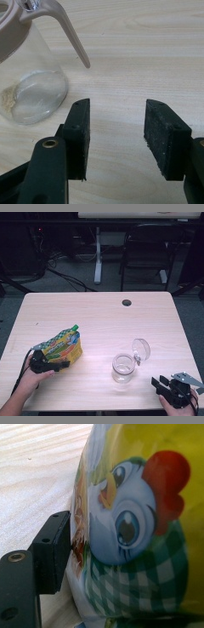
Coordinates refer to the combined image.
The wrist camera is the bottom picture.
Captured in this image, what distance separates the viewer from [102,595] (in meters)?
0.07

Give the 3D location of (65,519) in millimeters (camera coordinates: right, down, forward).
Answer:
(-18, -3, 94)

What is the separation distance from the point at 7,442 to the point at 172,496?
0.521 feet

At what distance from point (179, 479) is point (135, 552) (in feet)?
0.08

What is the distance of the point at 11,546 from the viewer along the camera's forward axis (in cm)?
11.6

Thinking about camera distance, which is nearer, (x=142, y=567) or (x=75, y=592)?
(x=142, y=567)

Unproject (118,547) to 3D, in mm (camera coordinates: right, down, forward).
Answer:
(5, 7, 61)

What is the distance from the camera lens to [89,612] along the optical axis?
0.283ft

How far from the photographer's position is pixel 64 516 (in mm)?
95

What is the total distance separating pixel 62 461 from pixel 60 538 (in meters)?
0.11

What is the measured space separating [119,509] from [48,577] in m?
0.04

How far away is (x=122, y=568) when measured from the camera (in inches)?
2.40

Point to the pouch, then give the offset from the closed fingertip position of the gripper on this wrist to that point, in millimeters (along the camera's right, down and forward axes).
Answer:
(184,529), offset (11, -7, -67)

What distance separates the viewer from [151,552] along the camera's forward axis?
0.171 feet

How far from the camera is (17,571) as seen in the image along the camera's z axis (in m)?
0.06

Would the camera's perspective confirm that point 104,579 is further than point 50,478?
No

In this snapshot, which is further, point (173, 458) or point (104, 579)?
point (104, 579)

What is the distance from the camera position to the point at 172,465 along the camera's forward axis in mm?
47
